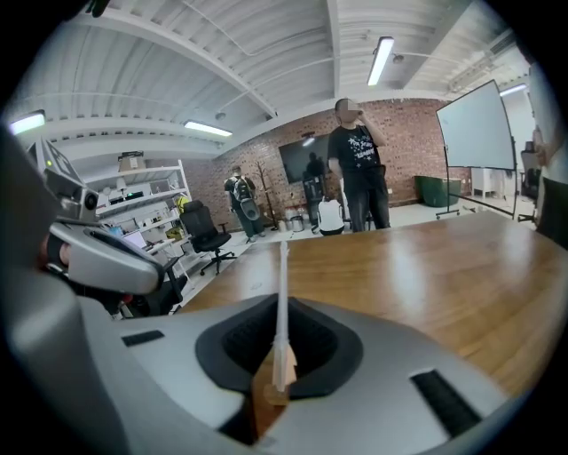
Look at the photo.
Prompt: In this picture, how far from the camera is point (266, 129)?
[a] 2.87 m
[b] 1.87 m
[c] 4.43 m
Response: a

Prompt: Which lies at the greater depth: point (213, 216) or point (341, 247)?
[a] point (213, 216)
[b] point (341, 247)
Response: a

Prompt: Distance of point (306, 289) from the lens?
[a] 0.47 m
[b] 0.13 m
[c] 0.24 m
Response: c

Prompt: Point (341, 280) and point (193, 153): which one is nearer to the camera?
[a] point (341, 280)
[b] point (193, 153)
Response: a

Prompt: distance from camera to point (303, 207)?
[a] 5.80 m
[b] 2.90 m
Response: b

Prompt: How far does point (303, 207) sit from point (213, 216)?
[a] 6.22 m
[b] 12.02 m
[c] 3.22 m
[d] 23.23 m
Response: c

